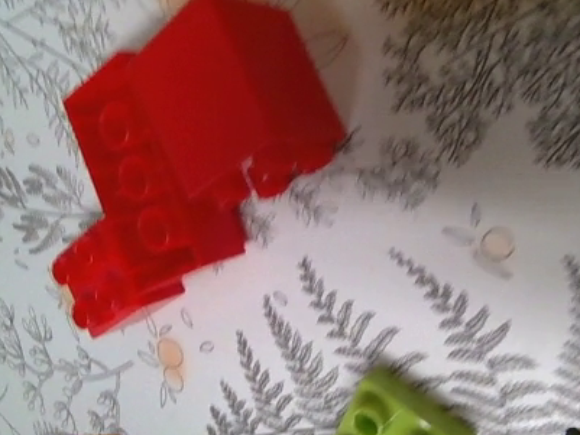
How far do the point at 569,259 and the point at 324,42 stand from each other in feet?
0.264

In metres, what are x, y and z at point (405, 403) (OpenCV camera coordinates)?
(0.030, 0.048, 0.141)

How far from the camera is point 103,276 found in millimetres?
185

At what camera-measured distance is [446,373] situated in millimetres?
141

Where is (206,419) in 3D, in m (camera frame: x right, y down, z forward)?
(-0.029, 0.071, 0.199)

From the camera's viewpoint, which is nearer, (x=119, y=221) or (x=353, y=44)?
(x=353, y=44)

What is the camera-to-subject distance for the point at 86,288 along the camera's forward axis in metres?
0.191

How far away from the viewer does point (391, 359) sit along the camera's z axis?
0.150m

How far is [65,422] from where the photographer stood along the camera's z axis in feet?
0.833

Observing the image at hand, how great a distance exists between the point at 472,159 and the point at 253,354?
0.094 metres

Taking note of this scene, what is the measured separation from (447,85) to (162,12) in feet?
0.315

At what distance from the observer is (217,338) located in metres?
0.189

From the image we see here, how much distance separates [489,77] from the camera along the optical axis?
124 millimetres

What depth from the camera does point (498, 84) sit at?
0.123m

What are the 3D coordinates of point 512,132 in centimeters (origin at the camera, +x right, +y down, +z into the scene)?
(5.0, -1.9, 12.3)

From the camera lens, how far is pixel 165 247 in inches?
6.46

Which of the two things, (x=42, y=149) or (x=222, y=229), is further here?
(x=42, y=149)

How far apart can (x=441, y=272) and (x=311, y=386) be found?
57 mm

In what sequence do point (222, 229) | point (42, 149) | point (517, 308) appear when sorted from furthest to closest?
point (42, 149)
point (222, 229)
point (517, 308)

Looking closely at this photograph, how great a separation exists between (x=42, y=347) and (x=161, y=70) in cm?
16.7

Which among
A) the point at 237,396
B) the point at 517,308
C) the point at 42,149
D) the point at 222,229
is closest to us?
the point at 517,308

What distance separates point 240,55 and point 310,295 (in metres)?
0.070

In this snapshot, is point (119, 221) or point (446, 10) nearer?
point (446, 10)
